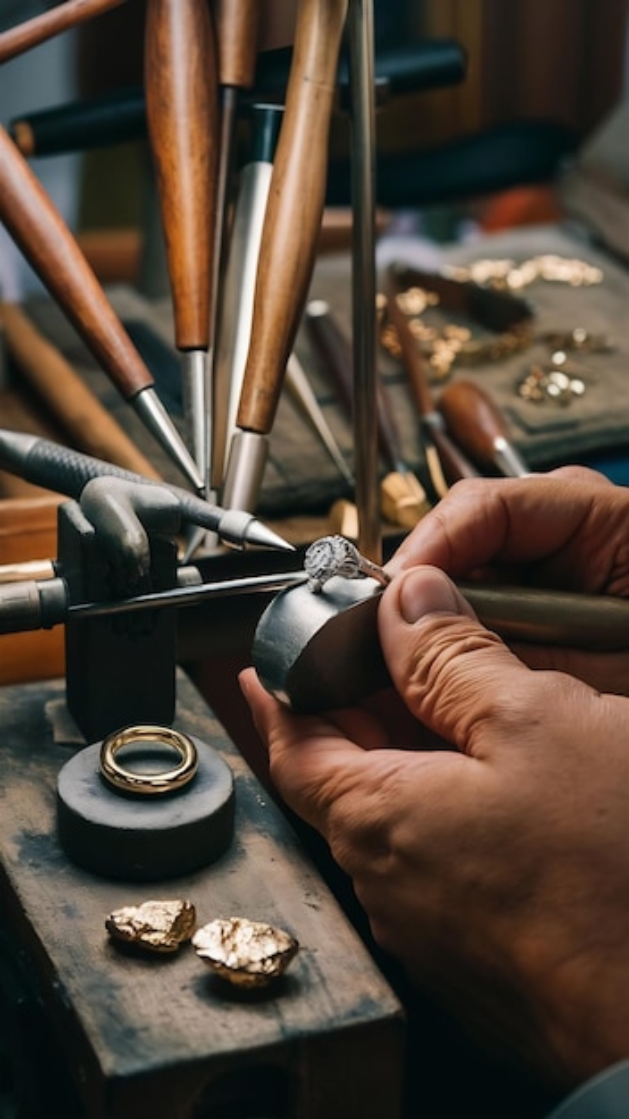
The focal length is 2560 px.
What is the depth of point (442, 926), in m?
0.75
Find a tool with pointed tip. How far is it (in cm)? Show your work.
Location: (340, 376)
Endpoints: (311, 301), (417, 521)
Size in pixels = sqrt((417 - 311)^2 + (521 - 301)^2) = 244 px
Physical size: about 9.8 cm
Depth = focal length * physical size / size in pixels = 2560 * 9.8 / 244 = 102.8 cm
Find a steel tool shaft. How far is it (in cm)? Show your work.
Location: (242, 286)
Endpoints: (224, 501), (263, 104)
Size in pixels = sqrt((263 - 224)^2 + (501 - 104)^2) = 399 px
Physical size: about 14.5 cm
Depth = focal length * physical size / size in pixels = 2560 * 14.5 / 399 = 93.0 cm
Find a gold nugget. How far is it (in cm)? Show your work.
Location: (245, 950)
Endpoints: (193, 941), (292, 959)
Size in pixels = sqrt((292 - 193)^2 + (959 - 941)^2) = 101 px
Physical size: about 2.9 cm
Depth = focal length * physical size / size in pixels = 2560 * 2.9 / 101 = 73.5 cm
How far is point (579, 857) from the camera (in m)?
0.74
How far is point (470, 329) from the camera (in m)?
1.17
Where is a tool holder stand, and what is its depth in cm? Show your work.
Location: (115, 642)
Endpoints: (75, 503), (129, 723)
Size in pixels = sqrt((129 - 75)^2 + (723 - 503)^2) = 227 px
Physical size: about 7.3 cm
Depth = focal length * physical size / size in pixels = 2560 * 7.3 / 227 = 82.3 cm
